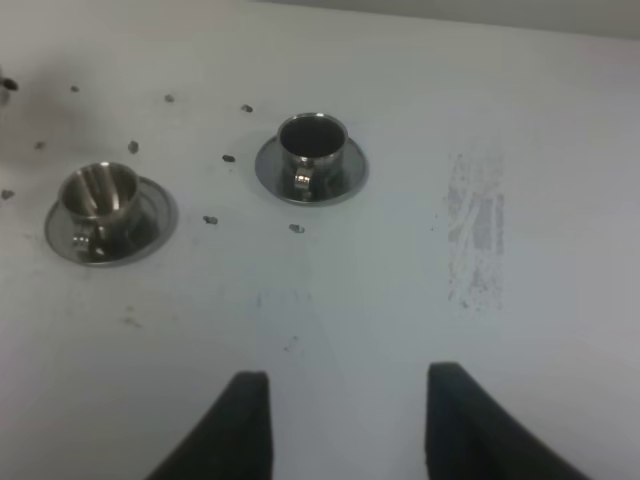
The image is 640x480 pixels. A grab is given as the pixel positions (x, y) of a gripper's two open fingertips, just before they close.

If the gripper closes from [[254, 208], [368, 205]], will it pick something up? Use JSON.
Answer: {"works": false, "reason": "misses"}

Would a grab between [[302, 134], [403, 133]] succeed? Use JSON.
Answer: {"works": false, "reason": "slips"}

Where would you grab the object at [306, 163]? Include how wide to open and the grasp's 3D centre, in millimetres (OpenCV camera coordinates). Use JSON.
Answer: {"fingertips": [[257, 160], [362, 158]], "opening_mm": 89, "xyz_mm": [-7, -73, 515]}

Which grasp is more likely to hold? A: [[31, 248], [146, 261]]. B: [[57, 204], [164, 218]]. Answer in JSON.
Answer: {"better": "B", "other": "slips"}

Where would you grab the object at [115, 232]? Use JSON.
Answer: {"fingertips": [[46, 214], [162, 194]]}

